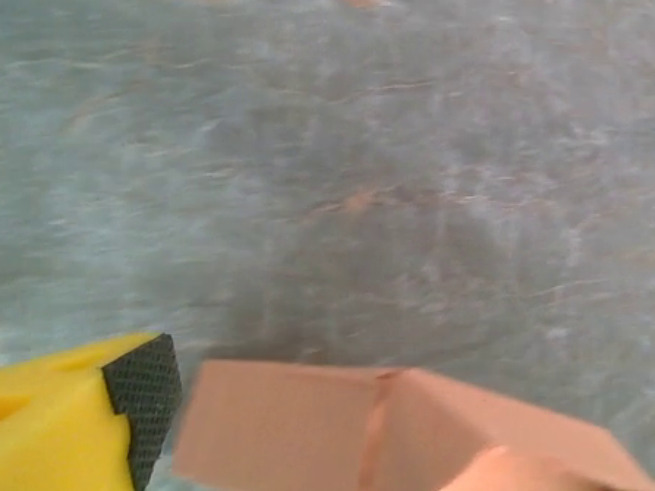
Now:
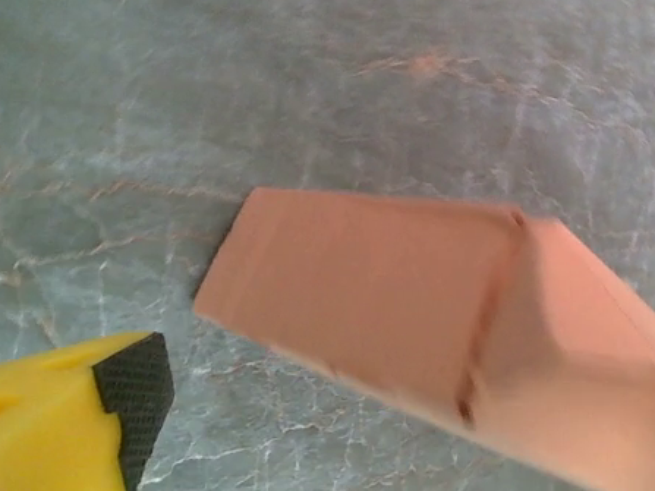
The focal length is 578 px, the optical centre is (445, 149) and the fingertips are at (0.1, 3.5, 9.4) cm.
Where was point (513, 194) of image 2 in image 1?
[444, 283]
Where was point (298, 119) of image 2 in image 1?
[257, 271]
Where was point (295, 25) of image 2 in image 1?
[248, 201]
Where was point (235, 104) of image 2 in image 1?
[208, 273]
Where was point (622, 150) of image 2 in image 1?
[538, 221]
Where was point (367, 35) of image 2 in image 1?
[306, 192]
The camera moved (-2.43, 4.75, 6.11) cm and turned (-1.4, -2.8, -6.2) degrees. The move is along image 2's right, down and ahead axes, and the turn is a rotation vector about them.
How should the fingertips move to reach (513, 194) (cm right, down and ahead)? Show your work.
Same point in image 1: (444, 283)
Lens distortion: small
With the camera's turn undone = (444, 283) rotated by (1.4, 2.8, 6.2) degrees = (458, 269)
Disparity in y = 269 − 194 = 75 px
Pixels from centre = 269 − 149 = 120 px
Depth = (focal length × move down − pixels from centre × move ahead) / disparity = (578 × 4.75 − 120 × 6.11) / 75 = (2745.5 − 733.2) / 75 = 2012.3 / 75 = 26.8 cm
Right of the camera = (x − centre x) × depth / focal length = (513 − 445) × 26.8 / 578 = 3.2 cm
Down from the camera = (y − centre y) × depth / focal length = (194 − 149) × 26.8 / 578 = 2.1 cm
From the fingertips = (right, down, depth) − fingertips = (3.2, 2.1, 26.8) − (0.1, 3.5, 9.4) = (3.1, -1.4, 17.4) cm
Between the fingers? no
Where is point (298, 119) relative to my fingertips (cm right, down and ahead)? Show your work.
Same point in image 1: (257, 271)
Lens distortion: small
With the camera's turn undone = (257, 271) rotated by (1.4, 2.8, 6.2) degrees = (277, 236)
Disparity in y = 236 − 119 = 117 px
Pixels from centre = 236 − 149 = 87 px
Depth = (focal length × move down − pixels from centre × move ahead) / disparity = (578 × 4.75 − 87 × 6.11) / 117 = (2745.5 − 531.57) / 117 = 2213.93 / 117 = 18.9 cm
Right of the camera = (x − centre x) × depth / focal length = (298 − 445) × 18.9 / 578 = -4.8 cm
Down from the camera = (y − centre y) × depth / focal length = (119 − 149) × 18.9 / 578 = -1.0 cm
From the fingertips = (right, down, depth) − fingertips = (-4.8, -1.0, 18.9) − (0.1, 3.5, 9.4) = (-4.9, -4.5, 9.5) cm
Between the fingers? no
